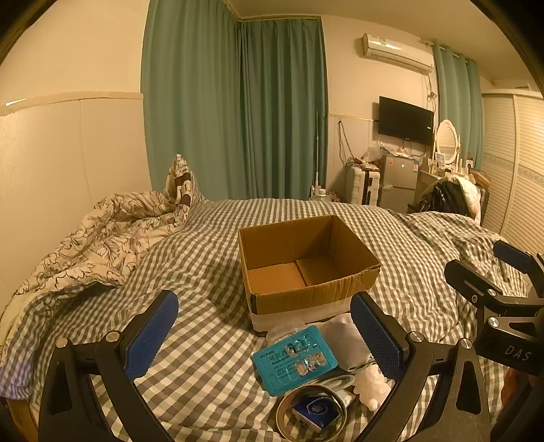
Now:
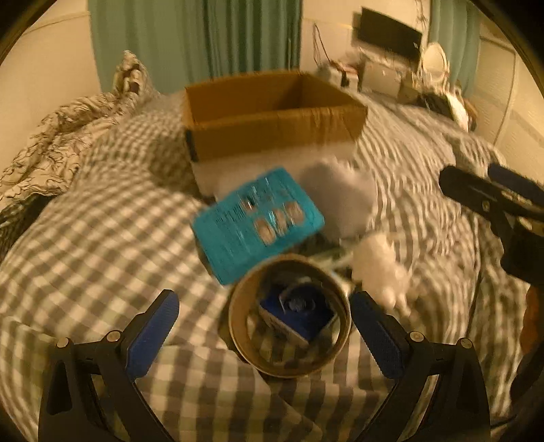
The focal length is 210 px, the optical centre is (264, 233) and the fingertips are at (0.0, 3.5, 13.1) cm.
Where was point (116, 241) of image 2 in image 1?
[204, 368]
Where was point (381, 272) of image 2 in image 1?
[371, 390]
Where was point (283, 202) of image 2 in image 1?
[313, 351]
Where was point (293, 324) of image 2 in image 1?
[313, 419]
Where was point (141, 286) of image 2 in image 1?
[225, 397]
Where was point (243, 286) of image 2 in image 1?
[285, 399]
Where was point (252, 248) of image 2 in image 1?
[292, 376]
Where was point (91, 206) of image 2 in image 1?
[179, 337]
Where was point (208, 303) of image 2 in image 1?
[263, 407]
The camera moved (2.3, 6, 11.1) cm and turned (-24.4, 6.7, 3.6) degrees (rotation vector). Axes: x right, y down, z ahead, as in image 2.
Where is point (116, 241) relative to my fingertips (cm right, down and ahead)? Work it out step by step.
In image 1: (204, 368)
Lens distortion: too large to triangulate
Depth by eye ≈ 13.0 cm
Right of the camera ≈ -11.2 cm
Down from the camera ≈ 0.6 cm
Offset = (right, down, depth) - fingertips = (-11.2, 0.6, 13.0) - (0.0, 3.5, 13.1) = (-11.2, -2.9, -0.1) cm
Between the fingers? no
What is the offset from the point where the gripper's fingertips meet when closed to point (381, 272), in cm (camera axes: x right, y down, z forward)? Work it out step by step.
In image 1: (371, 390)
Lens distortion: too large to triangulate
Depth by eye ≈ 14.5 cm
Right of the camera ≈ 9.3 cm
Down from the camera ≈ 3.1 cm
Offset = (right, down, depth) - fingertips = (9.3, 3.1, 14.5) - (0.0, 3.5, 13.1) = (9.3, -0.4, 1.4) cm
Between the fingers? no
